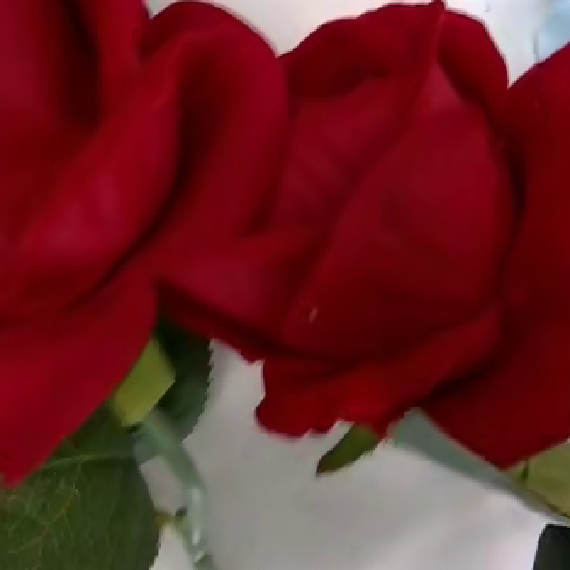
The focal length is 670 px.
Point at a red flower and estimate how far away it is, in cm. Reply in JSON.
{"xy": [411, 219], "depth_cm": 9.9}
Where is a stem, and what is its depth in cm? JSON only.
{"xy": [190, 525], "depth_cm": 17.0}
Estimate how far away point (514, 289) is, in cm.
10.6
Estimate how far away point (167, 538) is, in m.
0.17
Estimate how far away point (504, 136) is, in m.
0.11
